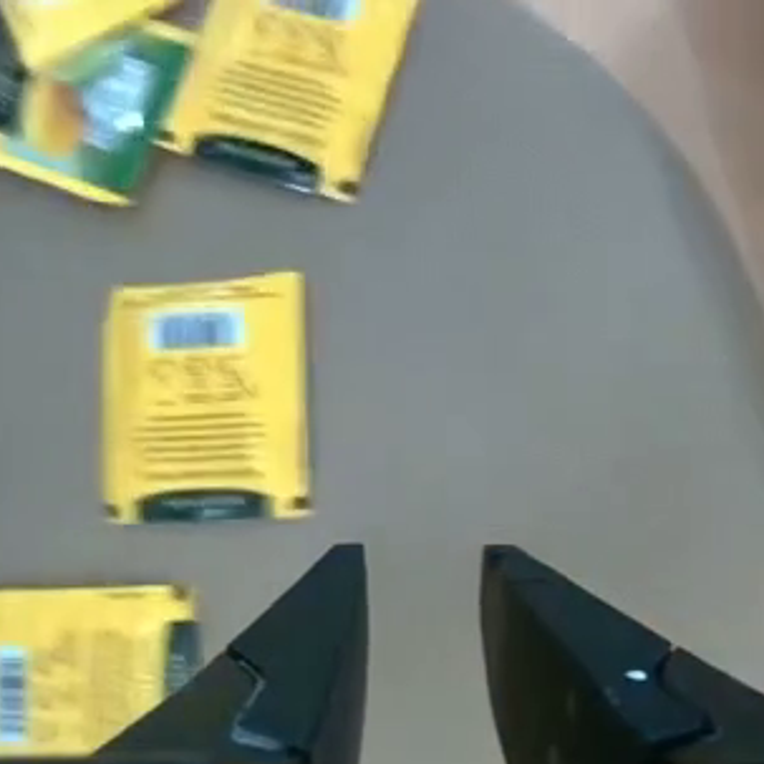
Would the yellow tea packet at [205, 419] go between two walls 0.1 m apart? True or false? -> true
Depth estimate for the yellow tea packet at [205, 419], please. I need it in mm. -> around 253 mm
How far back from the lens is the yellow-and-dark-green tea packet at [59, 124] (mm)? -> around 268 mm
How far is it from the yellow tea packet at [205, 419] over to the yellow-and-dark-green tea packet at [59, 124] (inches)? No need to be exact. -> around 4 in
